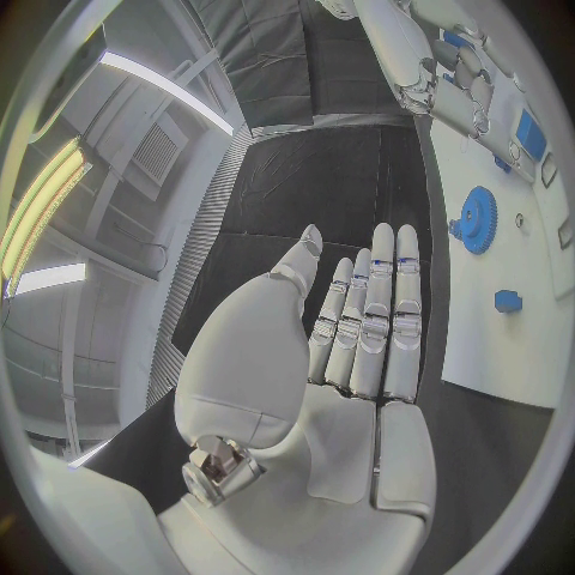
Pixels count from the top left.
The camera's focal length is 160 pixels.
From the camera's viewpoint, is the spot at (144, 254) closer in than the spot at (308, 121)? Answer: No
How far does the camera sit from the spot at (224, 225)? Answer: Relative to the camera, the spot at (224, 225) sits at a depth of 3.6 ft.
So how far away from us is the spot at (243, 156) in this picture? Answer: The picture puts the spot at (243, 156) at a depth of 4.1 ft.
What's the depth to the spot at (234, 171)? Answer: Relative to the camera, the spot at (234, 171) sits at a depth of 4.1 ft.
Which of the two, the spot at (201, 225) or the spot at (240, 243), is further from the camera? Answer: Measured from the camera, the farther of the spot at (201, 225) and the spot at (240, 243) is the spot at (201, 225).
